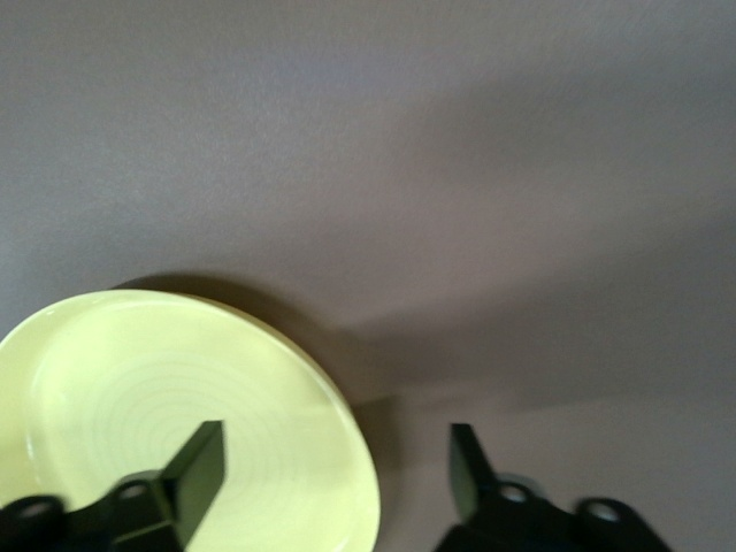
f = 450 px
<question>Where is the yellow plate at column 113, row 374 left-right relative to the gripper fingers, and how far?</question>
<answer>Left 0.102 meters.</answer>
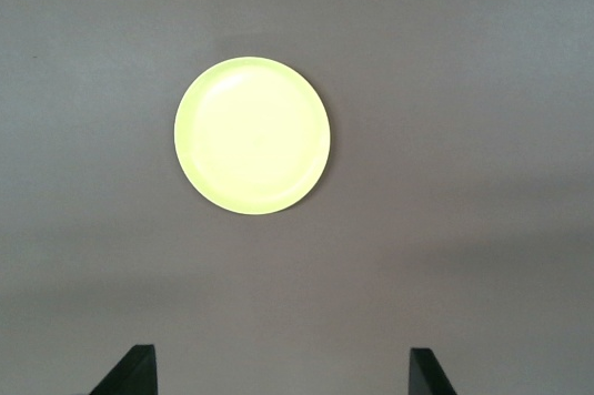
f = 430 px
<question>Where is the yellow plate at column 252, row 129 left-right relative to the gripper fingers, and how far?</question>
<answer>Left 0.062 meters.</answer>
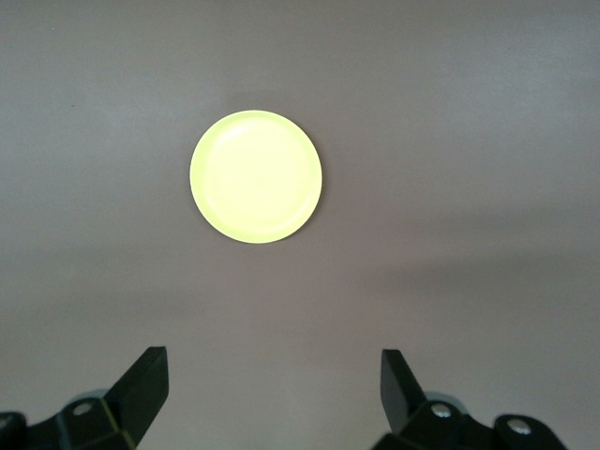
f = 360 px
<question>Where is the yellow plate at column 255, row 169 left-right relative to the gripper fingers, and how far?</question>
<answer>Left 0.052 meters.</answer>
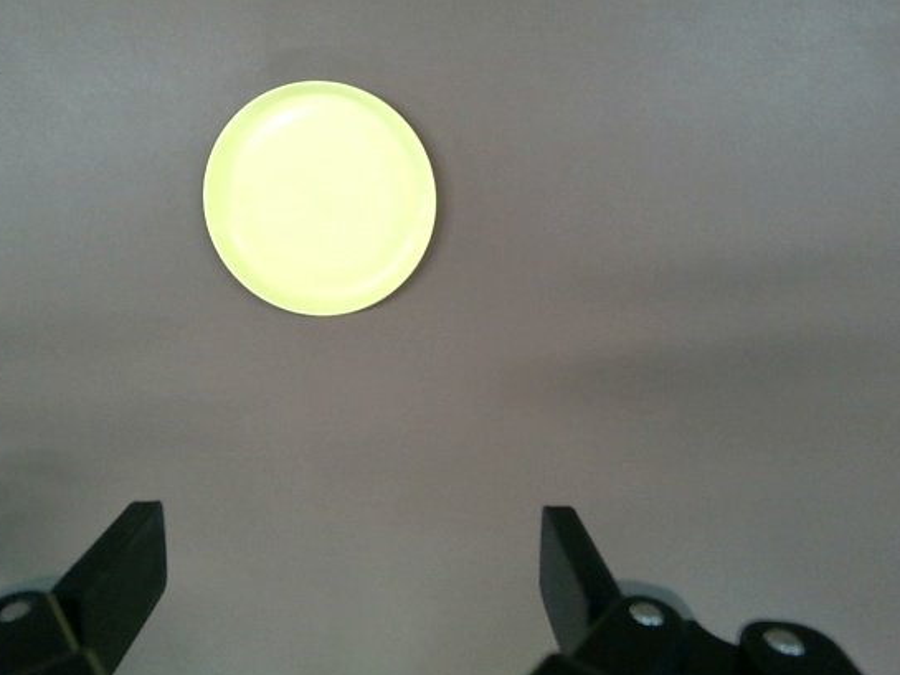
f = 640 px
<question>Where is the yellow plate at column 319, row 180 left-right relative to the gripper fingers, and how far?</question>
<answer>Left 0.052 meters.</answer>
